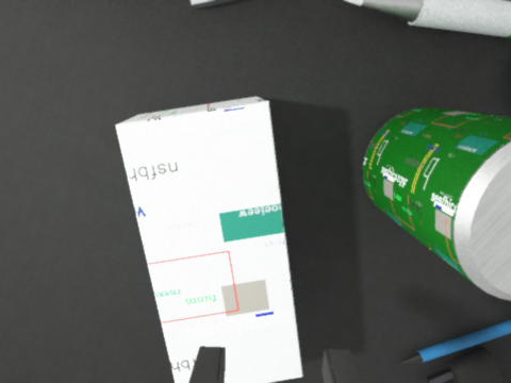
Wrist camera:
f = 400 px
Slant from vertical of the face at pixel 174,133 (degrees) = 90
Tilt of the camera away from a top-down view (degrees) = 17
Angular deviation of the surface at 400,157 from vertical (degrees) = 0
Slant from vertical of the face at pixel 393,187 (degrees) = 0
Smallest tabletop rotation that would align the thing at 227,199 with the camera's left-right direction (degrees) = 82
